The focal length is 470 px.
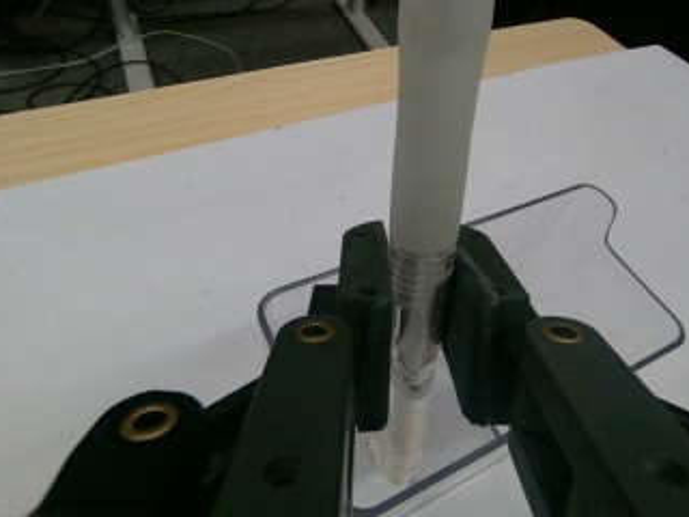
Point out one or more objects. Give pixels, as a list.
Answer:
- clear barrel (429, 162)

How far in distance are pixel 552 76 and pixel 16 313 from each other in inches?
16.17

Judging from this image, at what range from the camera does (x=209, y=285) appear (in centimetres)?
25.0

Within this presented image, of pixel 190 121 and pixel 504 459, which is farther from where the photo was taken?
pixel 190 121

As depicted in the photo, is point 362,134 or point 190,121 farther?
point 190,121

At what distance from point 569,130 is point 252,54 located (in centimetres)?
139.7

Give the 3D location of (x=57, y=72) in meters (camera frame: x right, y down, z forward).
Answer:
(-0.820, -0.534, 1.396)

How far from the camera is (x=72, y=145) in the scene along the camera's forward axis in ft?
1.09

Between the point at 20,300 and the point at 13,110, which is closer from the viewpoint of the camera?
the point at 20,300

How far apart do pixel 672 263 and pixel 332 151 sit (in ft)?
0.75

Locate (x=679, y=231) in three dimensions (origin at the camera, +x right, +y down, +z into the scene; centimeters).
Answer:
(22.1, -1.8, 29.1)

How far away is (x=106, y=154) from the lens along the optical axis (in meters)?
0.33

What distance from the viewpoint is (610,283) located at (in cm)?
26.1

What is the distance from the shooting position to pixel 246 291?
249 mm

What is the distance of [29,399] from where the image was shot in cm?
21.2

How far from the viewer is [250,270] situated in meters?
0.26

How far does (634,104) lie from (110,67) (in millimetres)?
1420

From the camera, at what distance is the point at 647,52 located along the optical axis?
0.42m
